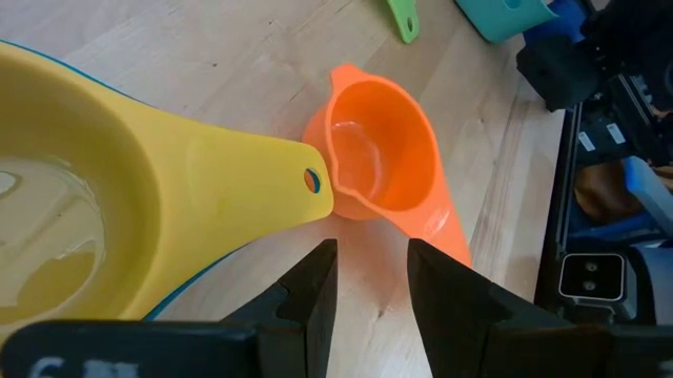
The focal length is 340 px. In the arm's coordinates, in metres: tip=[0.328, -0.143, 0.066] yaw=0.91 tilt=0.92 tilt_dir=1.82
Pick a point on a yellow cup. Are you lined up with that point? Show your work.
Yellow cup: pixel (200, 187)
Where the gripper would land if lowered vertically: (271, 269)
Error right in the picture: about -0.052 m
Error up in the picture: about 0.014 m
Picture right, in the arm's axes = (cos(yaw), sin(yaw)) = (cos(0.91), sin(0.91)) = (0.614, 0.790)
Picture up, in the arm's axes = (-sin(yaw), cos(yaw)) = (-0.790, 0.614)
Move = error right * picture right + error up * picture up = -0.052 * (0.614, 0.790) + 0.014 * (-0.790, 0.614) = (-0.043, -0.032) m
New position = tip + move = (0.328, -0.143) + (-0.043, -0.032) = (0.285, -0.175) m
Distance to move = sqrt((-0.043)^2 + (-0.032)^2) = 0.054 m
Lined up (within 0.02 m)? 0.054 >= 0.02, so no
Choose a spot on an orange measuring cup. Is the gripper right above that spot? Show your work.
Orange measuring cup: pixel (370, 134)
Where the gripper would land if lowered vertically: (271, 269)
Error right in the picture: about 0.049 m
Error up in the picture: about 0.080 m
Picture right, in the arm's axes = (cos(yaw), sin(yaw)) = (cos(0.91), sin(0.91)) = (0.614, 0.790)
Picture up, in the arm's axes = (-sin(yaw), cos(yaw)) = (-0.790, 0.614)
Move = error right * picture right + error up * picture up = 0.049 * (0.614, 0.790) + 0.080 * (-0.790, 0.614) = (-0.033, 0.088) m
New position = tip + move = (0.328, -0.143) + (-0.033, 0.088) = (0.295, -0.055) m
Distance to move = sqrt((-0.033)^2 + 0.088^2) = 0.094 m
Lined up (within 0.02 m)? 0.094 >= 0.02, so no
